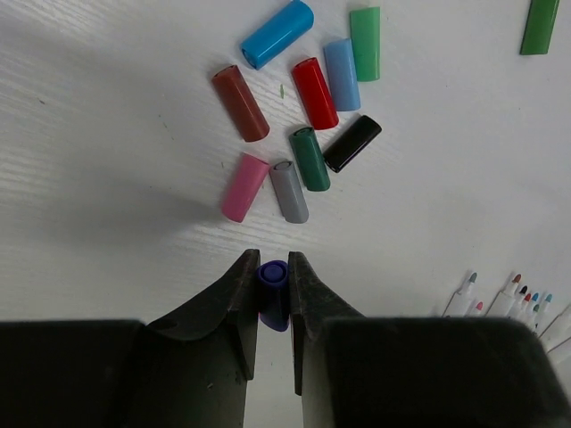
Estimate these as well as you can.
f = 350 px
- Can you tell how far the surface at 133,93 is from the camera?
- 5.1 inches
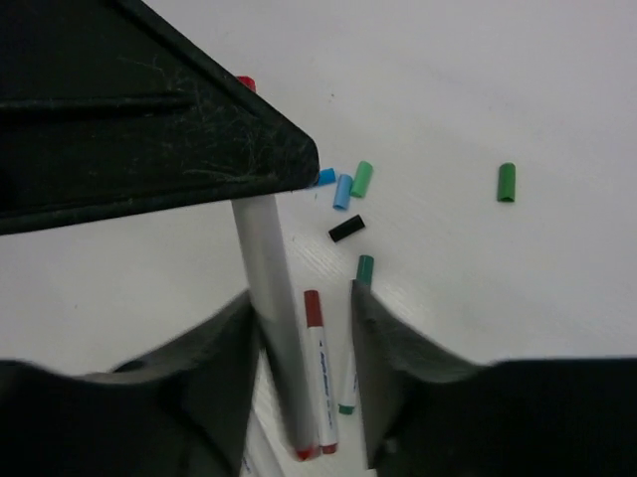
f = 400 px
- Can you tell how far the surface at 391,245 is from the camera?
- 12.7 inches
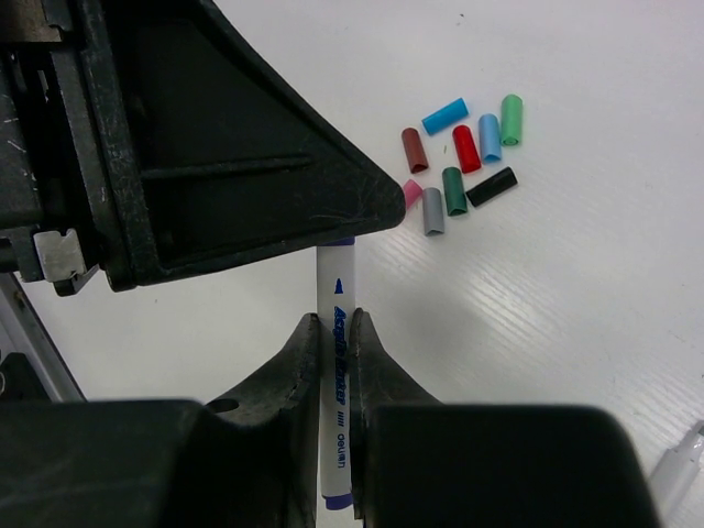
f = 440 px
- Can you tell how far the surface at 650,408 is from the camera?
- 8.4 inches
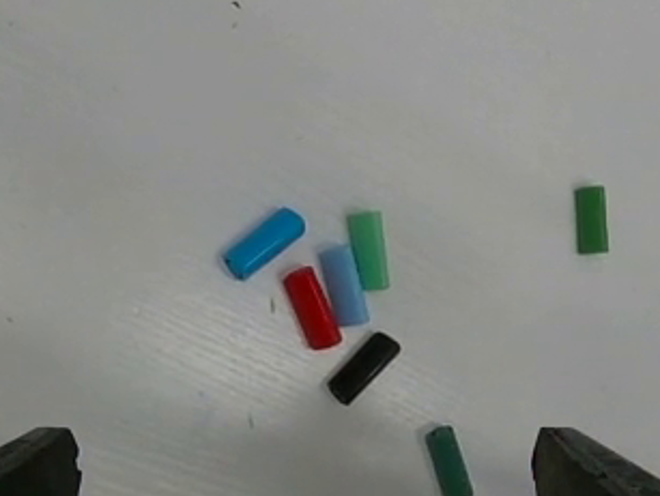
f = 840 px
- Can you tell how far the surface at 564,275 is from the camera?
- 14.8 inches
